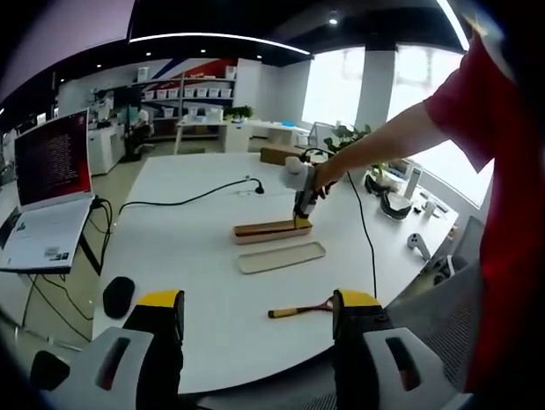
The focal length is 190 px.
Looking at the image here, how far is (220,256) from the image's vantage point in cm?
42.3

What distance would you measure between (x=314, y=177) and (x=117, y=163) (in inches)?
170.66

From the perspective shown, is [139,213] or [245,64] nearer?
[139,213]

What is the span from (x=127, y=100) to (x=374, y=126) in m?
4.847

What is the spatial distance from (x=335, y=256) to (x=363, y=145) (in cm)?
29.6

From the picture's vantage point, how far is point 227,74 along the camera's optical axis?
14.751 ft

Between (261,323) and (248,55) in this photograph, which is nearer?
(261,323)

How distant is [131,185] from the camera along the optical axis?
2.220 metres

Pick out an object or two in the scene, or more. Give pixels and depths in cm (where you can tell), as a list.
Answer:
- lid [280,256]: 45.7 cm
- black cable [184,200]
- black mouse [118,296]: 23.3 cm
- round white table [193,249]: 42.5 cm
- open laptop [48,170]
- spoon [299,309]: 32.3 cm

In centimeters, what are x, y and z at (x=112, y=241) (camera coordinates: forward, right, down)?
(36.7, -44.4, 10.0)

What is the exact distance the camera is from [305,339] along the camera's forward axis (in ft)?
0.887

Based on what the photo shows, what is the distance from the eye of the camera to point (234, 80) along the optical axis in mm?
4669

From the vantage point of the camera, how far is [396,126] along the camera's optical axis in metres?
0.290

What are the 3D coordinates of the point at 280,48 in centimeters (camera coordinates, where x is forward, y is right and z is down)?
(390.6, 27.4, -446.5)

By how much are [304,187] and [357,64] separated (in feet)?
12.707

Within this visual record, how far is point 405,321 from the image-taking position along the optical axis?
0.290 meters

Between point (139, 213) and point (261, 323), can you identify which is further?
point (139, 213)

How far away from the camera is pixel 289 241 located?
51.1 cm
